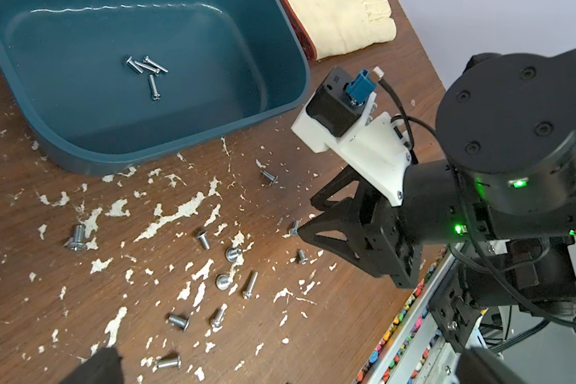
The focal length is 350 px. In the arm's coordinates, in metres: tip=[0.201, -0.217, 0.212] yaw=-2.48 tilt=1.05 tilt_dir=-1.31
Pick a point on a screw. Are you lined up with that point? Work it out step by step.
Screw: pixel (76, 244)
Going straight down, the gripper lands at: (123, 356)
Gap right in the picture ≈ -0.045 m
Gap up in the picture ≈ 0.066 m
Picture right, in the arm's axes = (cos(yaw), sin(yaw)) = (cos(-2.48), sin(-2.48)) = (-0.789, -0.614)
Picture up, in the arm's axes = (-sin(yaw), cos(yaw)) = (0.614, -0.789)
Move = gap right × picture right + gap up × picture up = -0.045 × (-0.789, -0.614) + 0.066 × (0.614, -0.789) = (0.076, -0.024) m
Goal = tip + move = (0.201, -0.217) + (0.076, -0.024) = (0.277, -0.241) m
Length of the move = √(0.076² + (-0.024)²) = 0.080 m
Lined up (within 0.02 m)? 0.080 ≥ 0.02, so no
